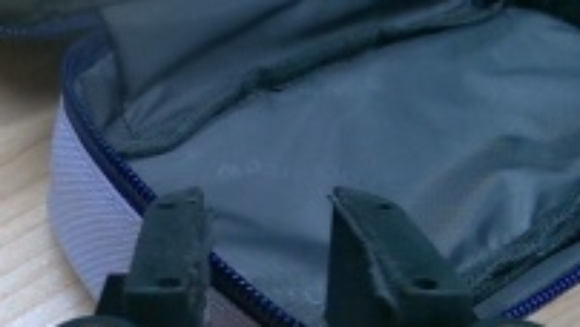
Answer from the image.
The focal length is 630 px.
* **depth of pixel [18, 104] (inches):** 8
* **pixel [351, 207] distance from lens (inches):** 4
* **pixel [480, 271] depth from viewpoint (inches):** 7
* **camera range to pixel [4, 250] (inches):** 6
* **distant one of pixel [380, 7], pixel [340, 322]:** pixel [380, 7]
